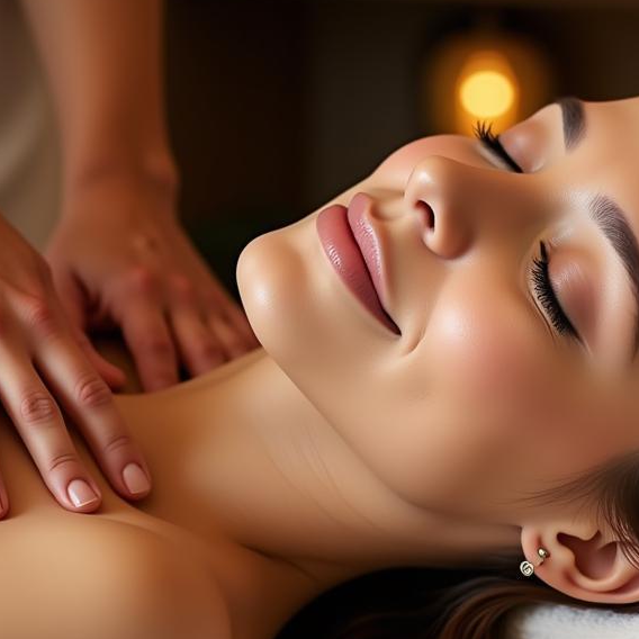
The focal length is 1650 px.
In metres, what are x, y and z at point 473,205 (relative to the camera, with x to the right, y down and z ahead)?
(0.11, -0.09, 1.23)

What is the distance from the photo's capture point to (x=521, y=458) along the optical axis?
1240 millimetres

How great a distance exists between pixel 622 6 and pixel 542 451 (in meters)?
1.78

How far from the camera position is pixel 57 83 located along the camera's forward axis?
1.74 meters

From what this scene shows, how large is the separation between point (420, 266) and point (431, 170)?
2.9 inches

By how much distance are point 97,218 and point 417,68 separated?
182cm

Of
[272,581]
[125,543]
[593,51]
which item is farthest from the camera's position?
[593,51]

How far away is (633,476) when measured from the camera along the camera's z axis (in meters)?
1.25

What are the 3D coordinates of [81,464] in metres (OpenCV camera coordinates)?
(-0.18, 0.11, 1.27)

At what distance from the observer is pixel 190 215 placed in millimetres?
3360

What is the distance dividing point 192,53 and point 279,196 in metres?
0.40

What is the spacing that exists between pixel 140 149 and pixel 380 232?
0.52 m

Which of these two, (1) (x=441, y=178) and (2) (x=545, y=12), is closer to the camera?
(1) (x=441, y=178)

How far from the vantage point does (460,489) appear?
4.14 feet

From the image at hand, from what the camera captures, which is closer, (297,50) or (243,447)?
(243,447)

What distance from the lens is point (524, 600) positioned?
1348 mm

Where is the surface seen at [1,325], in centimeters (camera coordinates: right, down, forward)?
(-25, 0, 130)

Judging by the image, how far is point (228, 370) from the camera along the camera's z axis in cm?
145

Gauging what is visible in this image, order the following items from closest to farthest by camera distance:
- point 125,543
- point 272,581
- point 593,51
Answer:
point 125,543 → point 272,581 → point 593,51

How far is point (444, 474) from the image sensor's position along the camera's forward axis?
1.24 metres

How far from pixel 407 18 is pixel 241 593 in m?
2.28

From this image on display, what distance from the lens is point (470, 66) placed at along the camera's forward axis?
317 cm

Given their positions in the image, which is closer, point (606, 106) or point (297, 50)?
point (606, 106)
